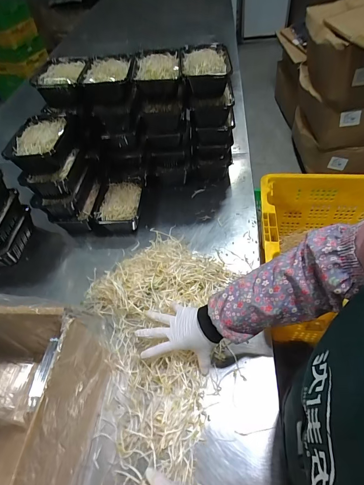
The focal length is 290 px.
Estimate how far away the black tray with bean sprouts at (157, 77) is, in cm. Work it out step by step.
Endpoints: (157, 50), (157, 99)
Physical size ≈ 12.1 cm
Size in the image = 99 - 50 = 49 px
Depth = focal length · physical size / size in the image = 290 · 12.1 / 49 = 71.6 cm
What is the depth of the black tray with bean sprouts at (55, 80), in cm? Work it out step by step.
Endpoints: (30, 83), (87, 59)
Physical size ≈ 15.9 cm
Size in the image = √((87 - 30)² + (83 - 59)²) = 62 px
Depth = focal length · physical size / size in the image = 290 · 15.9 / 62 = 74.4 cm
